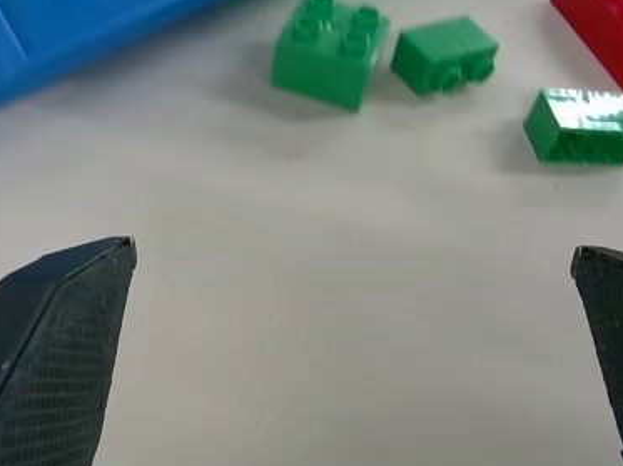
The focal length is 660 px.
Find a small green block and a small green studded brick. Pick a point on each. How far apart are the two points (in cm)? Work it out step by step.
Small green block: pixel (573, 127), depth: about 19.9 cm
Small green studded brick: pixel (448, 54), depth: about 21.5 cm
Difference in the image plane: about 4.4 cm
Depth difference = 21.5 - 19.9 = 1.6 cm
Total distance = sqrt(difference in the image plane^2 + depth difference^2) = sqrt(4.4^2 + 1.6^2) = 4.7 cm
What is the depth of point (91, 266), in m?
0.083
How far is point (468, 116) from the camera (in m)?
0.219
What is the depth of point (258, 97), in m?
0.213
